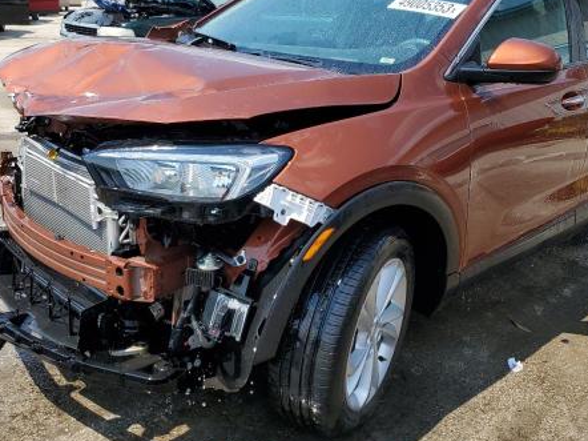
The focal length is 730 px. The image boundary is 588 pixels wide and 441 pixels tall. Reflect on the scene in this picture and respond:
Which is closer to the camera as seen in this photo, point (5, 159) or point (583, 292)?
point (5, 159)

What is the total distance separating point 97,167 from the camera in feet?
7.40

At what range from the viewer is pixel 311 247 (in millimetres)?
2299

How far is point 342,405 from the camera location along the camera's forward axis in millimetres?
2628

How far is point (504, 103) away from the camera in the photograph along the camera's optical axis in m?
3.09

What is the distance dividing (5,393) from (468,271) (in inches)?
78.7

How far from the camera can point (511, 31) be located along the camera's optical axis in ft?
10.7

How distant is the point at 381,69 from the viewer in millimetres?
2804

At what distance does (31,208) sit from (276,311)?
1.16 meters

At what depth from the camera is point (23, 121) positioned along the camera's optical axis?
2.90m

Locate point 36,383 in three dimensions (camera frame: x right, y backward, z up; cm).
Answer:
(-108, -315, -68)

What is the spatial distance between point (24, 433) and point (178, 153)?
4.37 ft

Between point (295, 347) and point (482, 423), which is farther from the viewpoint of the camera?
point (482, 423)

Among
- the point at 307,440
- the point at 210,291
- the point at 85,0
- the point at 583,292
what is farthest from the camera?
the point at 85,0

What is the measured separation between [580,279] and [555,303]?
485 millimetres

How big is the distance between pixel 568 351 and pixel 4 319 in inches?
102

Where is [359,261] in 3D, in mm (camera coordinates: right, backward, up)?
(228, -2511, -142)

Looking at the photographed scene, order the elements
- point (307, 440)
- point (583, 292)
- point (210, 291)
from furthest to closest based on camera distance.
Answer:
1. point (583, 292)
2. point (307, 440)
3. point (210, 291)

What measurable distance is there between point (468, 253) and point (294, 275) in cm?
112

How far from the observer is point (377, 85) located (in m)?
2.61

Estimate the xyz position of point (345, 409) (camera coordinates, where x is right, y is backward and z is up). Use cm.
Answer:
(19, -267, -68)

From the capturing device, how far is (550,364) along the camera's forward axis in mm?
3460

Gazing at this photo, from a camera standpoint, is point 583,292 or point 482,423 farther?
point 583,292
